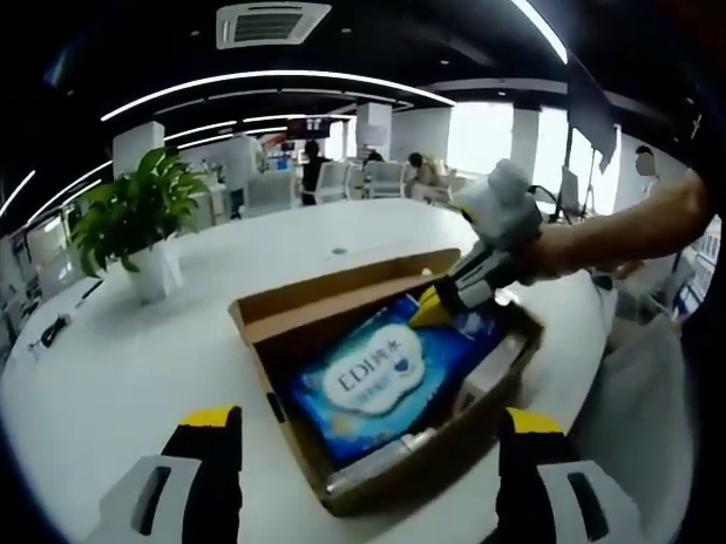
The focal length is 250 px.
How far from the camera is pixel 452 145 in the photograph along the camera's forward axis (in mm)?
4628

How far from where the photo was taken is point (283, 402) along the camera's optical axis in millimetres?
235

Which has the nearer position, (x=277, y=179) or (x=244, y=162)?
(x=277, y=179)

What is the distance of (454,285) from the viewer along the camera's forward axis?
24.7cm

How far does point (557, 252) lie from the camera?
0.610 feet

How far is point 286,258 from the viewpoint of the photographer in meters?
0.601

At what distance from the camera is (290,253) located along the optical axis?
629mm

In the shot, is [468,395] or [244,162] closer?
[468,395]

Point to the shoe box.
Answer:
(388,283)

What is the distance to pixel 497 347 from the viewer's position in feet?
0.779

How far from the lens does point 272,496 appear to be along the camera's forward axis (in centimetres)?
14.4

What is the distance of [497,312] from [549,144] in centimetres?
463.3

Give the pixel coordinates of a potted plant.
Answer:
[135, 223]

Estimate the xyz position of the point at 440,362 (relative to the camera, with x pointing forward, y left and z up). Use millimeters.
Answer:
(229, -78, -90)

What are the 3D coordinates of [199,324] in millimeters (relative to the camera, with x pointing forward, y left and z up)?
(365, 290, -85)

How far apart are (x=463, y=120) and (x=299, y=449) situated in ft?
18.667

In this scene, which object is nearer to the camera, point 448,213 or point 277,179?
point 448,213

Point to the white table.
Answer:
(113, 364)

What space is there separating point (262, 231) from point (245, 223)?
180mm

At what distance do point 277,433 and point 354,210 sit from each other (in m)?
0.963
